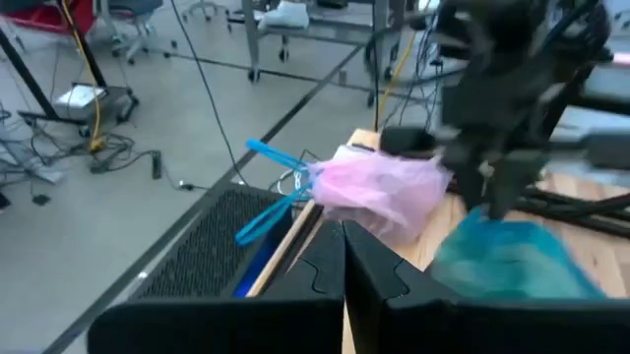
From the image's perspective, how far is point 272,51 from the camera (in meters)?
3.65

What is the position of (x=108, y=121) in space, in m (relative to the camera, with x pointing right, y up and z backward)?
(-1.746, 0.492, -2.643)

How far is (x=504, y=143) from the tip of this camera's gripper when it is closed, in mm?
191

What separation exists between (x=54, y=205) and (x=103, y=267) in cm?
69.9

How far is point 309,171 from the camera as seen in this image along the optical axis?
65.3 centimetres

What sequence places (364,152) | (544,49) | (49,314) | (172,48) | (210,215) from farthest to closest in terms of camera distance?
(172,48) > (49,314) > (210,215) > (364,152) > (544,49)

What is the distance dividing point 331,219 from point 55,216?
6.340 feet

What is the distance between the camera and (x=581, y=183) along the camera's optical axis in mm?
790

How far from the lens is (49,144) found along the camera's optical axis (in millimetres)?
2392

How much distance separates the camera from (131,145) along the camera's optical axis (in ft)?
7.79

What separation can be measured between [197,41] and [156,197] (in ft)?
9.25

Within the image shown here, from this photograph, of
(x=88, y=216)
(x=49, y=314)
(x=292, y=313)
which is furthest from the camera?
(x=88, y=216)

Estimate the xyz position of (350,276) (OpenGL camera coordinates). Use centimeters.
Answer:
(0.9, -2.6, -8.5)

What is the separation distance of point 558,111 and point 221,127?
2187 mm

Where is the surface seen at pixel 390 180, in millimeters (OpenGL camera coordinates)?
(145, 0, -636)

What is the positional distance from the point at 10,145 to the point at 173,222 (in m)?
1.47

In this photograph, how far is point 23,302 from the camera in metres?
1.43

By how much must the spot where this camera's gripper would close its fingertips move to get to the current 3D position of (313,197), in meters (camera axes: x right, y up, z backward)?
(-0.018, -0.016, -0.543)

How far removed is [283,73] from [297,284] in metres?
3.40

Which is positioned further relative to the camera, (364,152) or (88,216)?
(88,216)

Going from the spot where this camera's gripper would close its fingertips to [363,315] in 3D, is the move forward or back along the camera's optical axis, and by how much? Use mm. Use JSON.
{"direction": "back", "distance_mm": 33}

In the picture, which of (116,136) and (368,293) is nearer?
(368,293)

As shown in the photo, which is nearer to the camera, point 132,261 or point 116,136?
point 132,261

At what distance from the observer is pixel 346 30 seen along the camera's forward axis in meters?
2.96

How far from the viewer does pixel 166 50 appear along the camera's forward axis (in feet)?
12.32

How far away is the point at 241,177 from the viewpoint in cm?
205.6

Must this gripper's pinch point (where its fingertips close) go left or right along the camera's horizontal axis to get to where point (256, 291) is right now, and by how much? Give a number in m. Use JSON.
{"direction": "left", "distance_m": 0.122}
